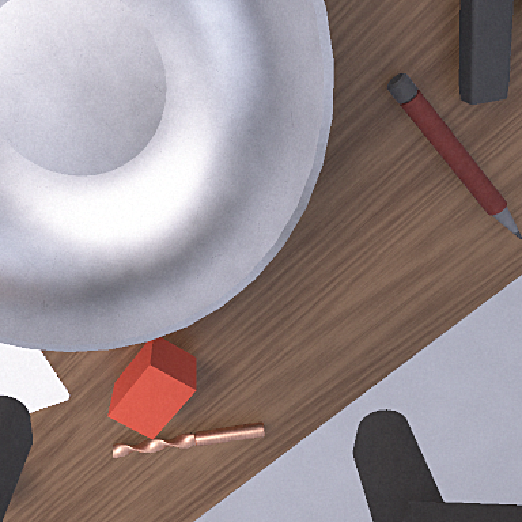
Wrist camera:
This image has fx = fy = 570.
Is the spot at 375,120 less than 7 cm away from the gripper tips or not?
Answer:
no
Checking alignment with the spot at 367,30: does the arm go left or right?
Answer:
Right, as far as I can tell.
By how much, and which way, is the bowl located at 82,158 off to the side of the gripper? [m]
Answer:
0.046 m to the left or so.
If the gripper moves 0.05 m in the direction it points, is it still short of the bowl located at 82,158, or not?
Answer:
yes
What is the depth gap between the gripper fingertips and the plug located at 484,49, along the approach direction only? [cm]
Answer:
Estimated 9.7 cm.
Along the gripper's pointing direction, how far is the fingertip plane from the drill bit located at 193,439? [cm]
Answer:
10.7 cm forward.
